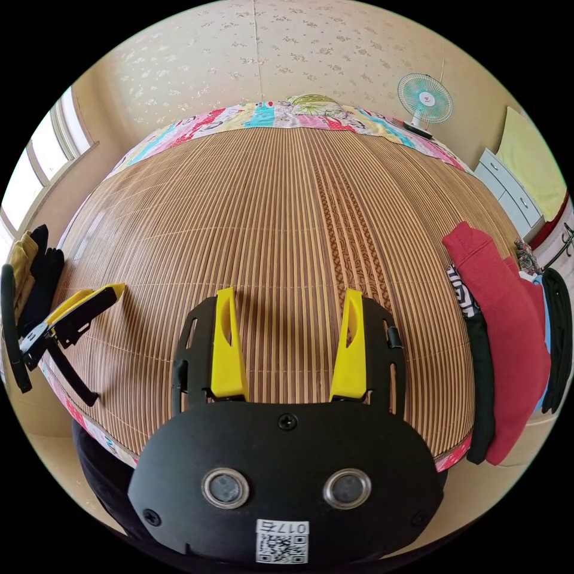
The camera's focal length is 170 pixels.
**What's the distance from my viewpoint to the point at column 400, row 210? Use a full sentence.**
The camera sees the point at column 400, row 210 at a depth of 8.5 inches.

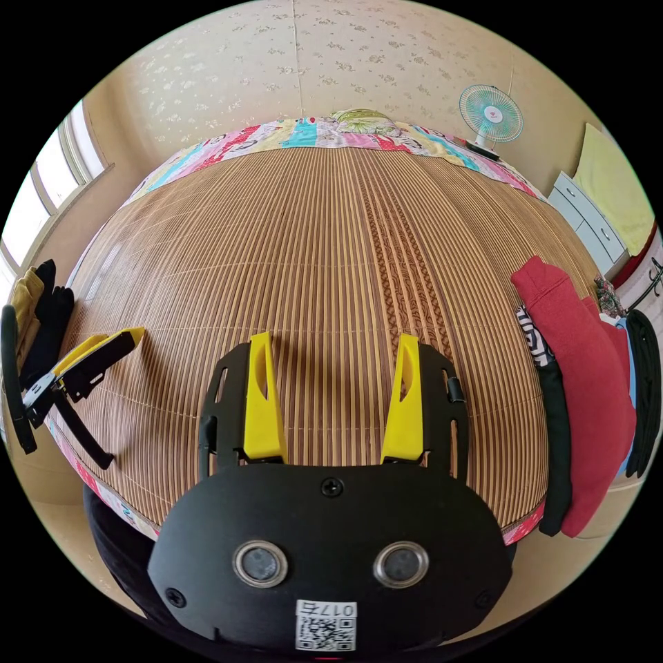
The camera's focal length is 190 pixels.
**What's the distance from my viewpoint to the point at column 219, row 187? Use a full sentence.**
The camera sees the point at column 219, row 187 at a depth of 12.2 inches.

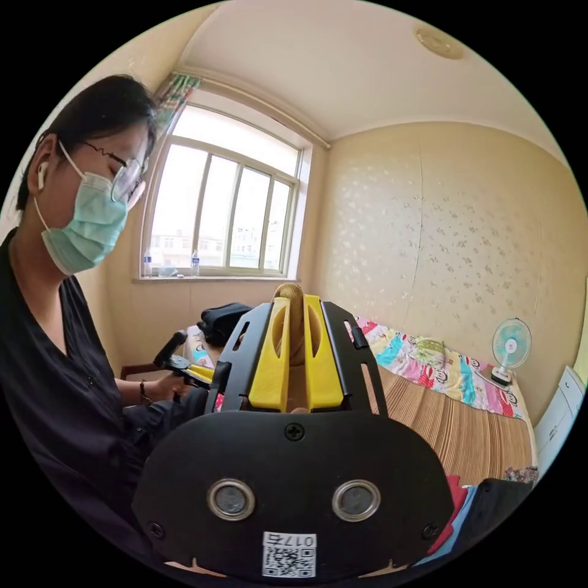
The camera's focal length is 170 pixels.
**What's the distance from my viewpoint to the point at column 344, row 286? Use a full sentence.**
The camera sees the point at column 344, row 286 at a depth of 79.1 inches.

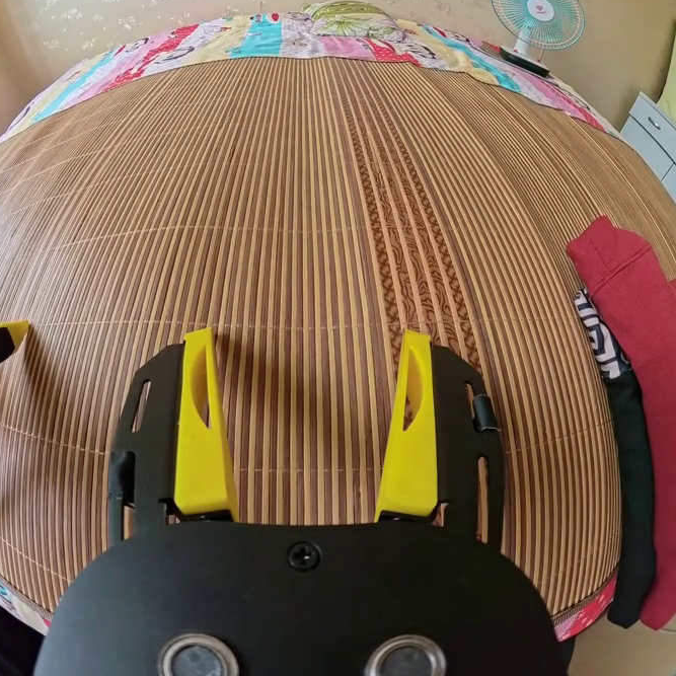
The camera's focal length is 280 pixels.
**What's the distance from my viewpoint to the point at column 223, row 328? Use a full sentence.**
The camera sees the point at column 223, row 328 at a depth of 5.2 inches.

